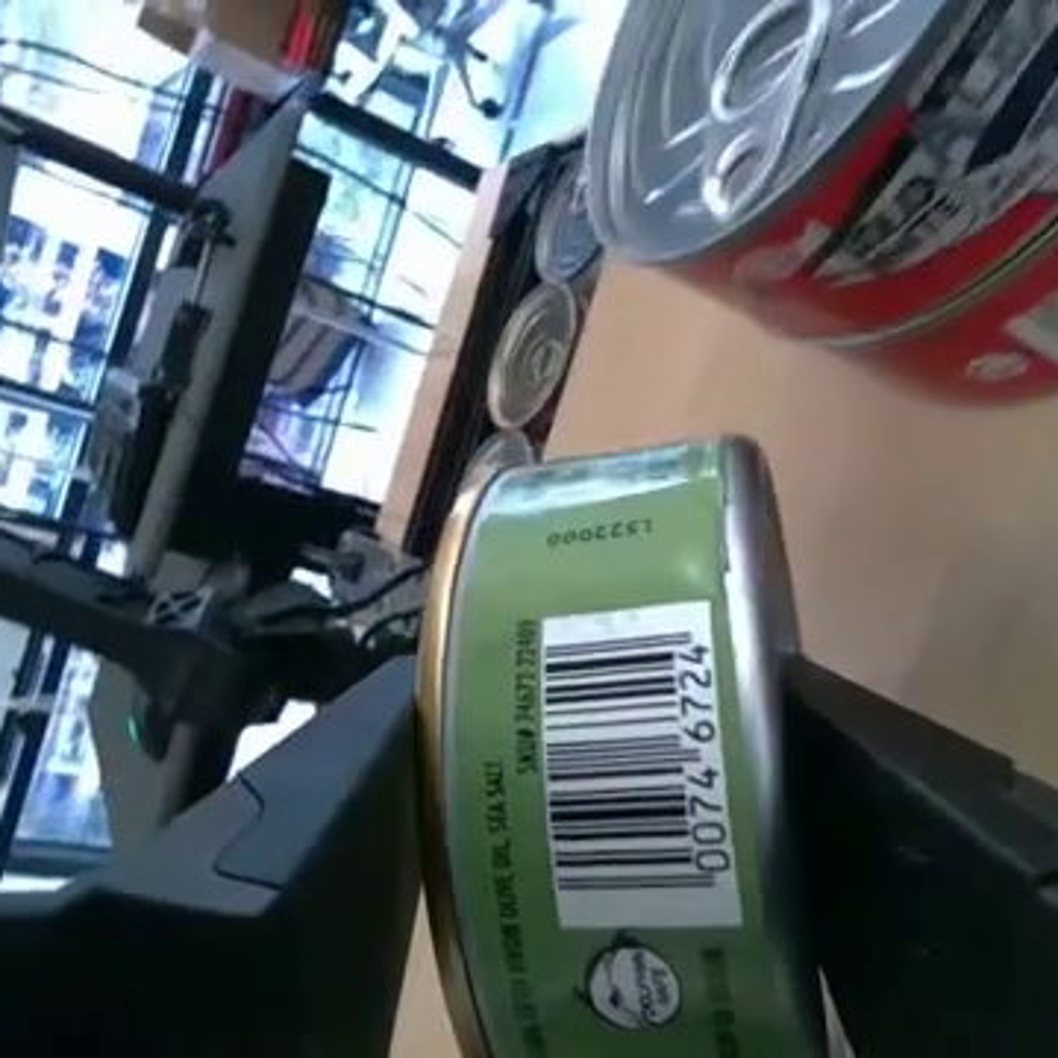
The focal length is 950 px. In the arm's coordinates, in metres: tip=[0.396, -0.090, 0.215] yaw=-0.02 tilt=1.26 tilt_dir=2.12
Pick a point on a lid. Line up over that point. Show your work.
Lid: pixel (436, 747)
Where the gripper would land: (996, 790)
Gap right in the image ≈ 0.006 m, ignoring height (the point only appears left of the landing spot because of the viewpoint)
Gap up in the image ≈ -0.013 m, ignoring height (the point only appears above the landing spot because of the viewpoint)
Image right, in the arm's axes = (cos(yaw), sin(yaw)) = (cos(-0.02), sin(-0.02)) = (1.000, -0.020)
Image up, in the arm's axes = (-sin(yaw), cos(yaw)) = (0.020, 1.000)
Move = gap right × image right + gap up × image up = 0.006 × (1.000, -0.020) + (-0.013) × (0.020, 1.000) = (0.006, -0.013) m
New position = tip + move = (0.396, -0.090) + (0.006, -0.013) = (0.402, -0.103) m
Length of the move = √(0.006² + (-0.013)²) = 0.014 m
Already lined up (within 0.02 m)? 0.014 < 0.02, so yes
